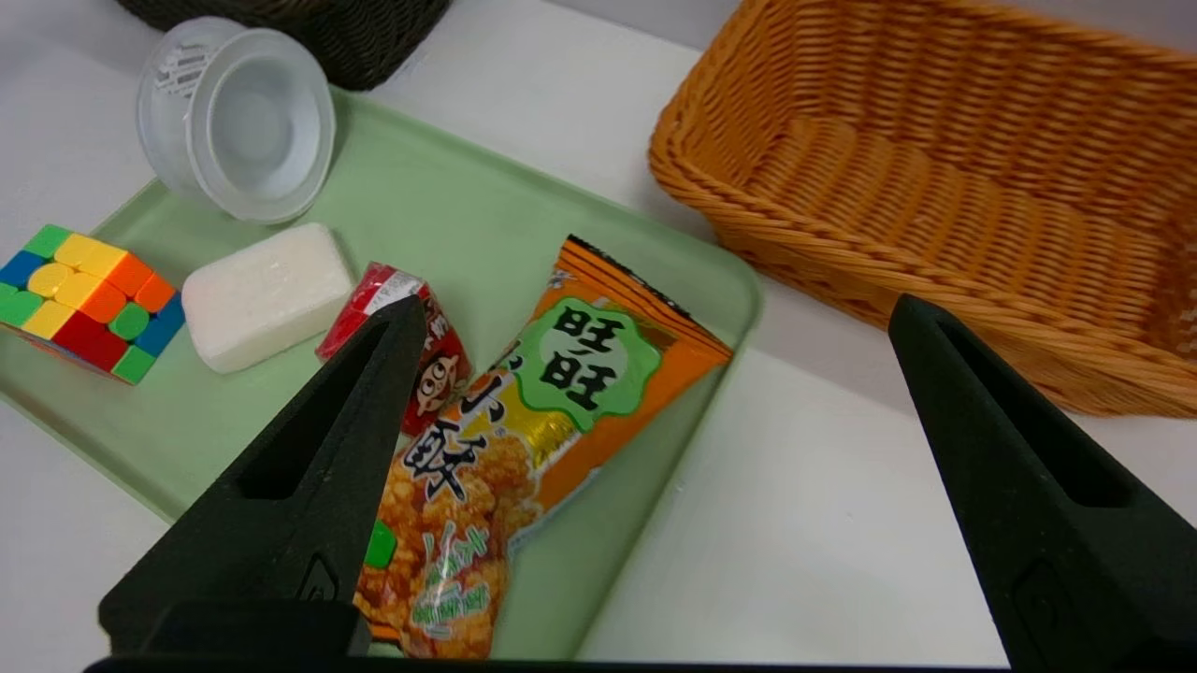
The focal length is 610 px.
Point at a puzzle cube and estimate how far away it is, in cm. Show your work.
Location: (89, 305)
Endpoints: (66, 358), (111, 246)
Apparent size = sqrt((111 - 66)^2 + (358 - 246)^2) = 121 px
Physical size: about 5.9 cm
Depth = focal length * physical size / apparent size = 610 * 5.9 / 121 = 29.7 cm
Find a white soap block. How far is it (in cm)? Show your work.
Location: (264, 297)
Endpoints: (190, 332), (343, 264)
Apparent size = sqrt((343 - 190)^2 + (332 - 264)^2) = 167 px
Physical size: about 8.5 cm
Depth = focal length * physical size / apparent size = 610 * 8.5 / 167 = 31.0 cm
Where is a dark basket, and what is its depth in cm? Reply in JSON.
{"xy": [363, 34], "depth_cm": 39.7}
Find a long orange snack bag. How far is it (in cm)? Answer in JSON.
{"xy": [609, 353], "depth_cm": 27.6}
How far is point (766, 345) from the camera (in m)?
0.335
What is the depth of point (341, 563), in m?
0.080
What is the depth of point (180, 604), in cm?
5.6
